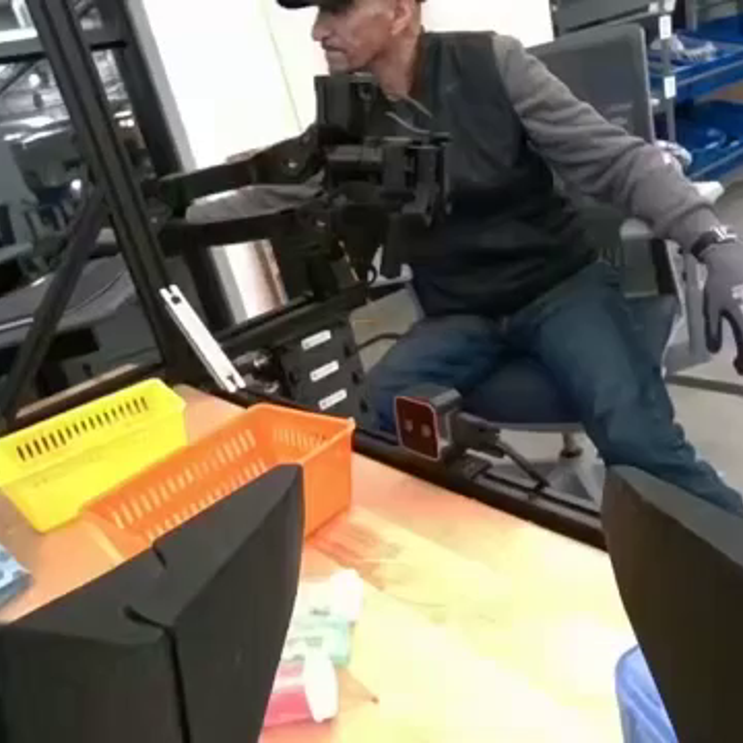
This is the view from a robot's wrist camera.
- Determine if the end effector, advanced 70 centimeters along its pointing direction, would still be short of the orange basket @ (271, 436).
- No.
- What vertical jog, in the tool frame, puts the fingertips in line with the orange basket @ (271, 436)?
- 16.2 centimeters down.
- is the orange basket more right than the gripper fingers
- No.
